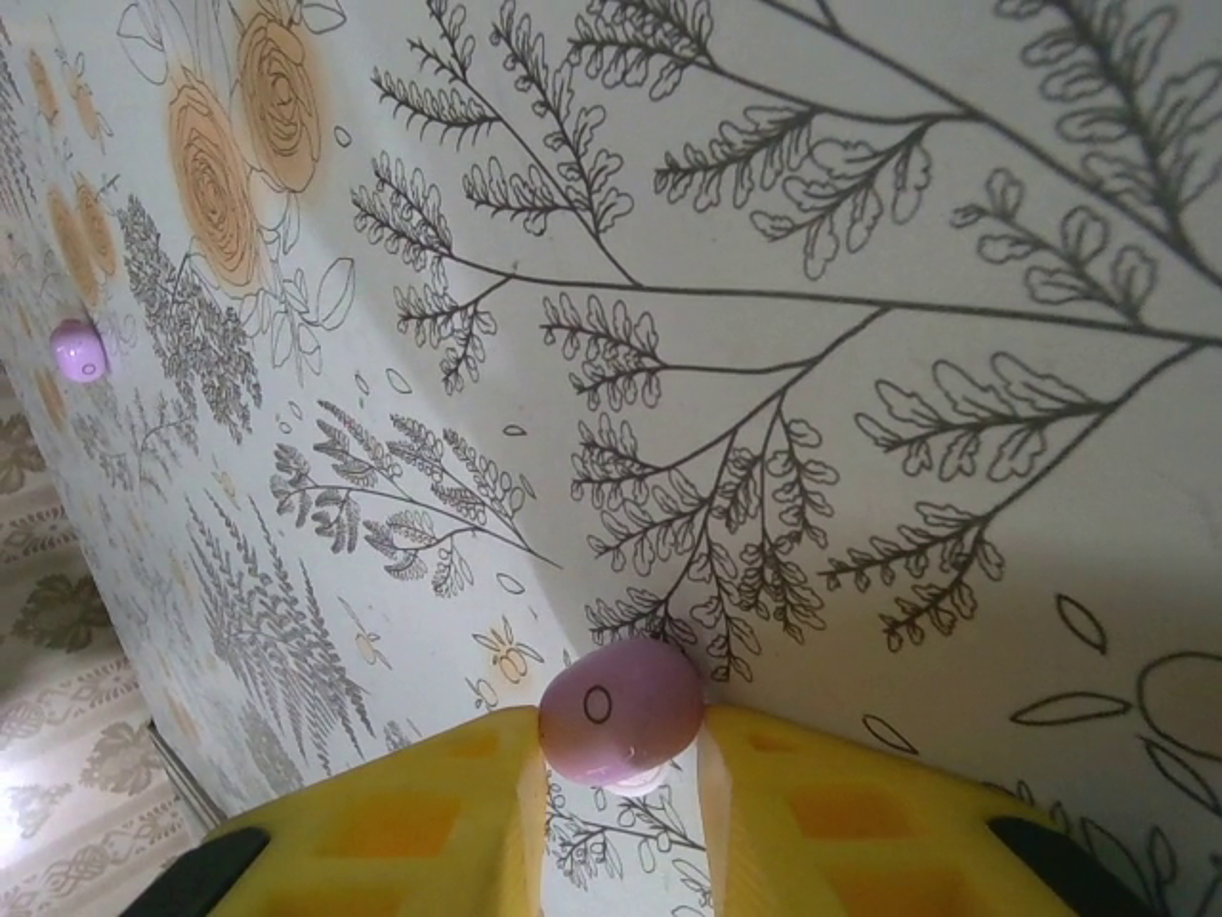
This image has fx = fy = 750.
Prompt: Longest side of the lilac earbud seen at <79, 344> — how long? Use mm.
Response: close to 22 millimetres

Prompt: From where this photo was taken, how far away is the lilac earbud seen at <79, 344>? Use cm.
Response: It's roughly 26.0 centimetres from the lens.

